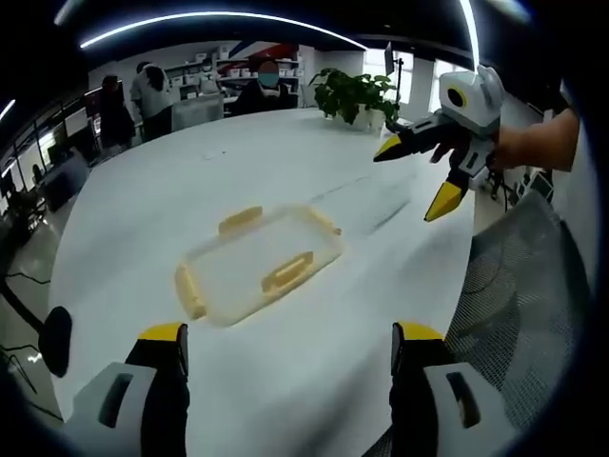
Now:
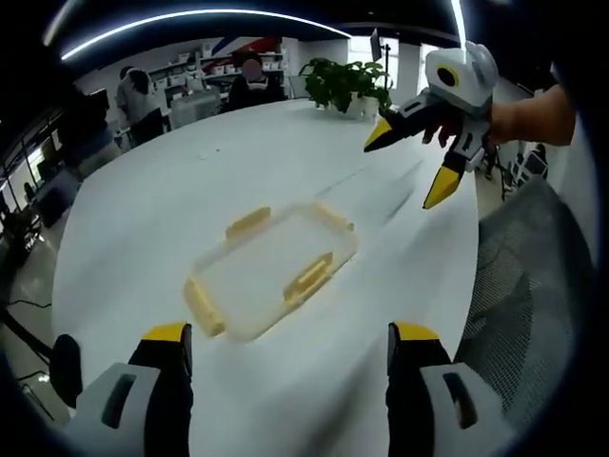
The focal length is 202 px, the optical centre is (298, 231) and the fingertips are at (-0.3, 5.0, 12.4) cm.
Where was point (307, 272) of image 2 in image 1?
[285, 268]
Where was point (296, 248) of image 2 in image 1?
[282, 246]
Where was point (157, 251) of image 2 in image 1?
[155, 240]
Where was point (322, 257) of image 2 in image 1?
[301, 255]
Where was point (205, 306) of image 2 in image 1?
[191, 291]
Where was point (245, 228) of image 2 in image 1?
[236, 224]
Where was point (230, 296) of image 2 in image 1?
[215, 285]
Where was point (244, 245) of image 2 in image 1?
[235, 240]
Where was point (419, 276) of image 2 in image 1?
[402, 283]
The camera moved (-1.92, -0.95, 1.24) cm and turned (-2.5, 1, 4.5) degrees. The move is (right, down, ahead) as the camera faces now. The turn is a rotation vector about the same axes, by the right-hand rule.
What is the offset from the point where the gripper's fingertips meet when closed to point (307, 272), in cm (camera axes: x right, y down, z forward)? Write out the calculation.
In image 1: (285, 268)
Lens distortion: small
Without the rotation = (285, 268) rotated by (2.5, -1, -4.5) degrees = (284, 260)
Disparity in x = 284 - 307 = -23 px
Pixels from centre = 284 - 298 = -14 px
Depth = (focal length * move right - pixels from centre * move ahead) / disparity = (202 * (-1.92) - (-14) * 1.24) / (-23) = (-387.84 - (-17.36)) / (-23) = -370.48 / (-23) = 16.1 cm
Right of the camera = (x - centre x) * depth / focal length = (307 - 298) * 16.1 / 202 = 0.7 cm
Down from the camera = (y - centre y) * depth / focal length = (272 - 231) * 16.1 / 202 = 3.3 cm
From the fingertips = (right, down, depth) - fingertips = (0.7, 3.3, 16.1) - (-0.3, 5.0, 12.4) = (1.0, -1.7, 3.7) cm
Would the fingertips close on that exact spot? no
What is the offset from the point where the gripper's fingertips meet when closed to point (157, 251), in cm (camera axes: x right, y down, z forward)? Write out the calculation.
In image 1: (155, 240)
Lens distortion: too large to triangulate
Depth by eye: about 22.4 cm
Right of the camera: about -19.1 cm
Down from the camera: about 2.8 cm
From the fingertips = (right, down, depth) - fingertips = (-19.1, 2.8, 22.4) - (-0.3, 5.0, 12.4) = (-18.8, -2.2, 10.0) cm
Would the fingertips close on that exact spot? no
